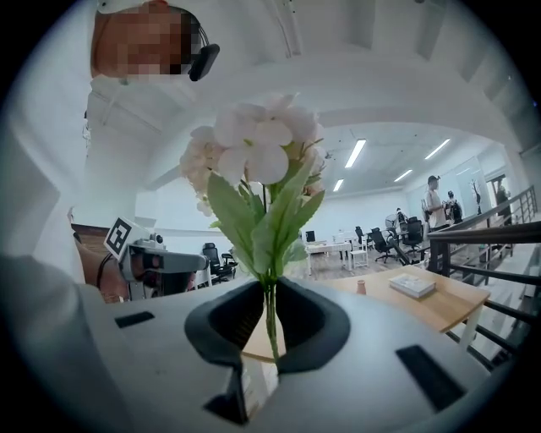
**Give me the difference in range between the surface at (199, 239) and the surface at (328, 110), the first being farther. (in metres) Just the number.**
2.18

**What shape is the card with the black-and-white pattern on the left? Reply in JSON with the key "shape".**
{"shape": "square"}

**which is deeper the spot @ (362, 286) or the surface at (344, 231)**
surface at (344, 231)

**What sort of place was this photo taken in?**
It was taken indoors in a bright, white-walled office-like space.

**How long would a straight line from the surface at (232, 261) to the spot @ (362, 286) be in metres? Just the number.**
3.80

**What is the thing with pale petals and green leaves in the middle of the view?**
It is a stem of pale flowers with green leaves.

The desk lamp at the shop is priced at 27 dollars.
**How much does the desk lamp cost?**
27 dollars

